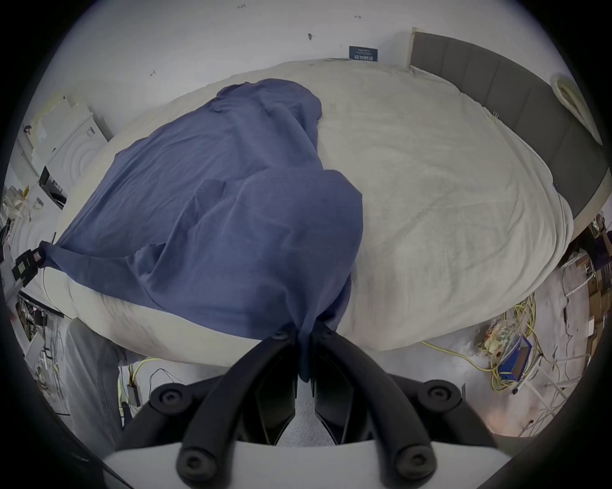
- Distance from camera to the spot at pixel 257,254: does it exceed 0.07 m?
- yes
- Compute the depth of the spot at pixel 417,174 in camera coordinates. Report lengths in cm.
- around 18.6 cm
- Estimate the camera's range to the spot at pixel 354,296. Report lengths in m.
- around 0.136 m
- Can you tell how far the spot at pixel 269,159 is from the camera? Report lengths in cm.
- around 19.2 cm
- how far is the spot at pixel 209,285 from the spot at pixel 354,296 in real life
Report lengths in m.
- around 0.118 m
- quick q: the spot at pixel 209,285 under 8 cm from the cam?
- no
